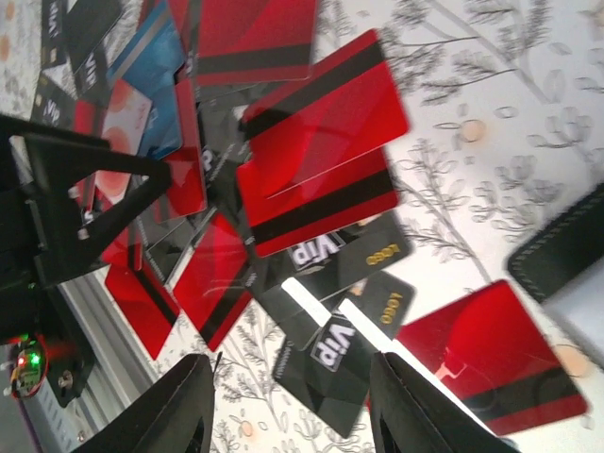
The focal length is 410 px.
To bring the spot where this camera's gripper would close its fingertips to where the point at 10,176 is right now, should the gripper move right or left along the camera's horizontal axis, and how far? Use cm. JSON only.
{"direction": "left", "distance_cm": 12.9}

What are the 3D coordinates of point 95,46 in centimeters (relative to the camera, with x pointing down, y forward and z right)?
(-14.6, 32.3, -16.8)

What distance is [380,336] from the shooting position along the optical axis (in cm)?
18.9

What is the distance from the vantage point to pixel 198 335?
261mm

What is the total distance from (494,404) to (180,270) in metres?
0.20

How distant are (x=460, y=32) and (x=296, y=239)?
118mm

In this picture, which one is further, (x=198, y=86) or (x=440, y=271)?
(x=198, y=86)

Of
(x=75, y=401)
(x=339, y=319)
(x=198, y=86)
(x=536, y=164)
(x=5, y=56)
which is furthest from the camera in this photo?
(x=5, y=56)

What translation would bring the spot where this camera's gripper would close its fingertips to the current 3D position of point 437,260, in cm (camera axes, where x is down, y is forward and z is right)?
(-2.0, 7.9, 5.9)

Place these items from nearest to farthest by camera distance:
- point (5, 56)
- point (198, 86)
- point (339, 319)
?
point (339, 319) → point (198, 86) → point (5, 56)

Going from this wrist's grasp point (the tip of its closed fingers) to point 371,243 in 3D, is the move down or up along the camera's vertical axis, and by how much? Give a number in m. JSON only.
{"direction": "up", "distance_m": 0.027}

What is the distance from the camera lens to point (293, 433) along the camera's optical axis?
0.719 ft

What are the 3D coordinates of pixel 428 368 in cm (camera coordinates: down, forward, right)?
(6.2, 17.6, 5.5)

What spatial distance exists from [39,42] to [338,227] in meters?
0.38

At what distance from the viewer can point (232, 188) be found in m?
0.24

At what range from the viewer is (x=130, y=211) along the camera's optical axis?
21.2cm

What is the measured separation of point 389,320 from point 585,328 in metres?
0.07

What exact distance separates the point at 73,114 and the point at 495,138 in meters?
0.34

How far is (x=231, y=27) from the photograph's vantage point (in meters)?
0.23

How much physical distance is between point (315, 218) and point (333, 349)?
6.6 centimetres

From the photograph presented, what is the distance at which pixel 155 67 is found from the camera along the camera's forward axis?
0.906 feet

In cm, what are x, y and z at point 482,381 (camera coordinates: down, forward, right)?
(6.3, 16.4, 7.3)

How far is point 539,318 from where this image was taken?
153 millimetres

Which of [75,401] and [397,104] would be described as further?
[75,401]

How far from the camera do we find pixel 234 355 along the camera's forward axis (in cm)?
24.3

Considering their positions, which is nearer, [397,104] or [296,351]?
[397,104]

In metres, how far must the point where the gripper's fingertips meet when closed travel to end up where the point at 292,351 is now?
0.13
